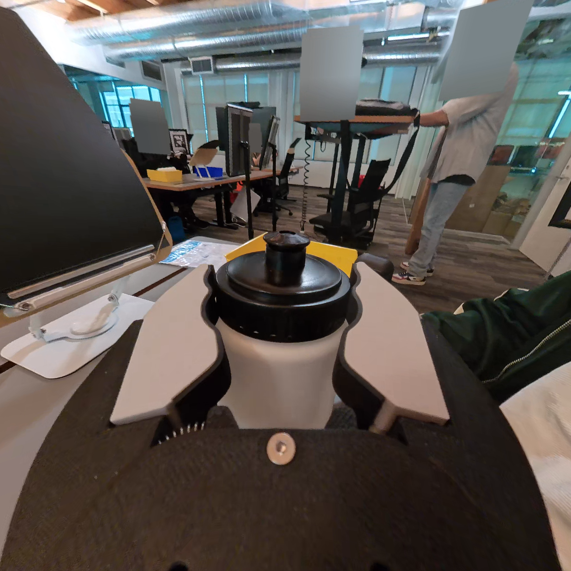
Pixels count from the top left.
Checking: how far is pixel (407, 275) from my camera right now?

2333 millimetres

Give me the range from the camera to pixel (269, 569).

36 millimetres

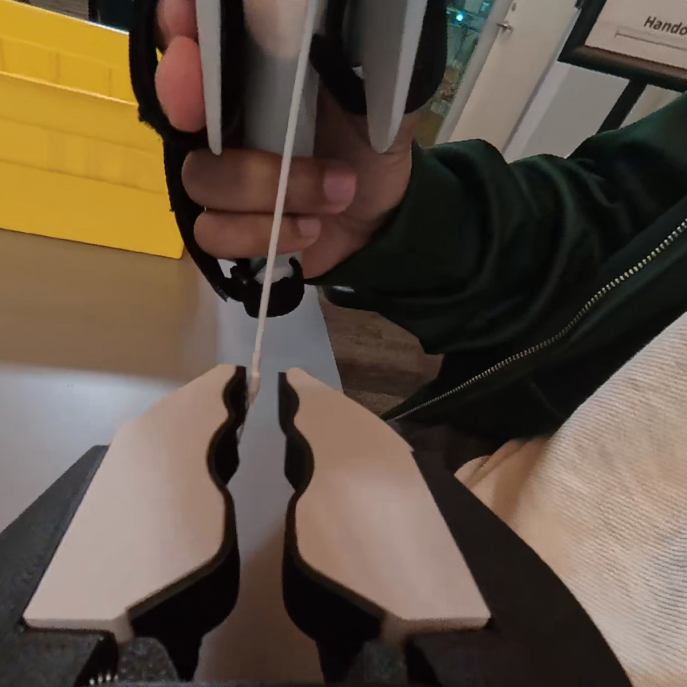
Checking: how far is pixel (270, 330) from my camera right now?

319 millimetres

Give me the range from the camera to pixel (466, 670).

56 millimetres

